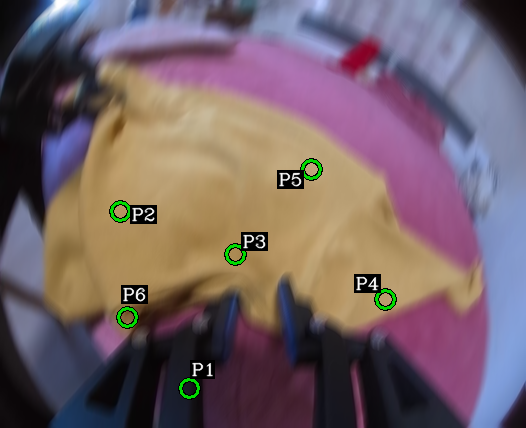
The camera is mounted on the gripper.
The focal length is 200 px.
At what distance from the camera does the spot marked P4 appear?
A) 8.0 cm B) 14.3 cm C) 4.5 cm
B
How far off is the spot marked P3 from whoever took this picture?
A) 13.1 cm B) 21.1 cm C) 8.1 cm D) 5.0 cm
A
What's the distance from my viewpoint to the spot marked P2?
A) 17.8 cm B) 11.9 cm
B
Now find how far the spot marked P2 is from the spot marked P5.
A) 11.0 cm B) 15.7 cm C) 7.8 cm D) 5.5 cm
B
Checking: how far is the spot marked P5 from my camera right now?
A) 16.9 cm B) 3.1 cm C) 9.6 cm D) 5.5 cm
A
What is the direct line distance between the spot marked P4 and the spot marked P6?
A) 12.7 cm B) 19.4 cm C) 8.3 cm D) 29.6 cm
B
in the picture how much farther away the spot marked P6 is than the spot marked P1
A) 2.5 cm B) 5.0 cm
B
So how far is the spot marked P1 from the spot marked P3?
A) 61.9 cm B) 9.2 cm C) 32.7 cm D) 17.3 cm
B
